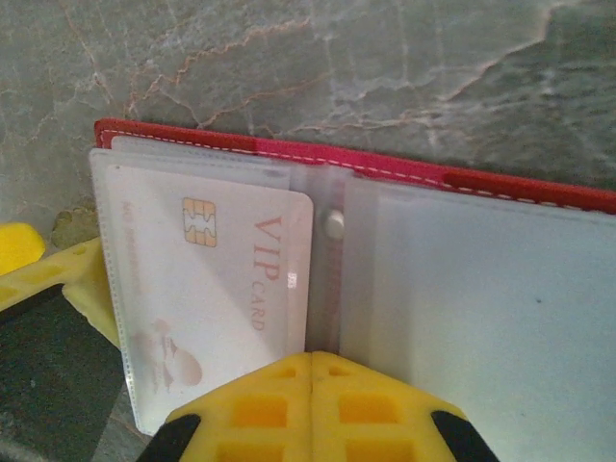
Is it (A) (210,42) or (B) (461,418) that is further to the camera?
(A) (210,42)

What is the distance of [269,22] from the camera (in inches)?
3.11

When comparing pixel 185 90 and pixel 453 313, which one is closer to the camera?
pixel 453 313

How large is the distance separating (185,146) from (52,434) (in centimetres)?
8.2

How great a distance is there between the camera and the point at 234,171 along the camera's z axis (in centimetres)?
8.6

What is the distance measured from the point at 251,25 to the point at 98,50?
0.191ft

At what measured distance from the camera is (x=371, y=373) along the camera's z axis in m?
0.077

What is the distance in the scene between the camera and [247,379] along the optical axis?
7.6 cm

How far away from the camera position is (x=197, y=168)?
8.8 centimetres

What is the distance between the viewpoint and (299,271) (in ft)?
0.283

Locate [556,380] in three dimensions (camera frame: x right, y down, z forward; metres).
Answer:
(0.045, 0.028, 0.068)

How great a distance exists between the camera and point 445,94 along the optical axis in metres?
0.065

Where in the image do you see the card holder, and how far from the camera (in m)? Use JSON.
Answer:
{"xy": [404, 166], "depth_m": 0.072}

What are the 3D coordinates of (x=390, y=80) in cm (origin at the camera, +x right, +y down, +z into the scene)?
(1.5, -2.7, 7.0)

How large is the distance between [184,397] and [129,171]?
67 millimetres

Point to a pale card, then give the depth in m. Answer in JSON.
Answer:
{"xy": [217, 278], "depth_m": 0.095}

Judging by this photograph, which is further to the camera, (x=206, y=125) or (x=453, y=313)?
(x=206, y=125)

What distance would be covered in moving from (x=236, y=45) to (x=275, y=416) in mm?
79

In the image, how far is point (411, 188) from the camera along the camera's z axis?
0.071 m
